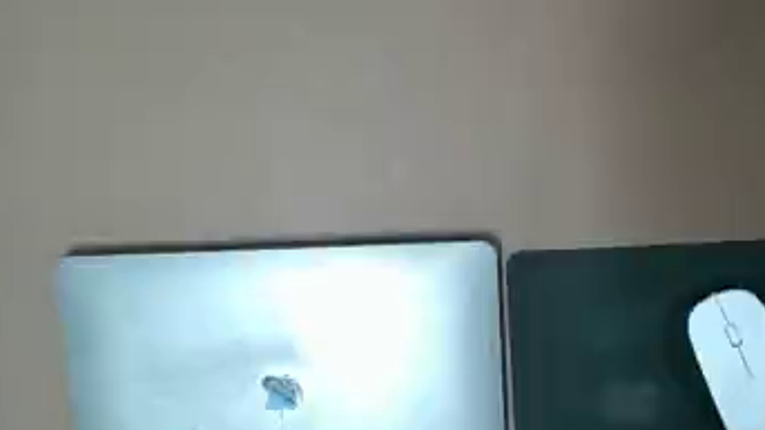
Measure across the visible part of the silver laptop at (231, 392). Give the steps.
Real span ≈ 30.4 cm
Edge pixels: (71, 399), (502, 382)
Span in the image = √((502 - 71)² + (399 - 382)²) = 431 px
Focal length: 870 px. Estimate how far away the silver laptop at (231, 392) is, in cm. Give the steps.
Depth = focal length · real span / span in the image = 870 · 30.4 / 431 = 61.4 cm
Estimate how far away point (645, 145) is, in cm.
58.7
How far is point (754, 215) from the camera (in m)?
0.595
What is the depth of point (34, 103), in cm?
58.1
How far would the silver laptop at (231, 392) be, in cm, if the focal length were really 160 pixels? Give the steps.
Depth = focal length · real span / span in the image = 160 · 30.4 / 431 = 11.3 cm
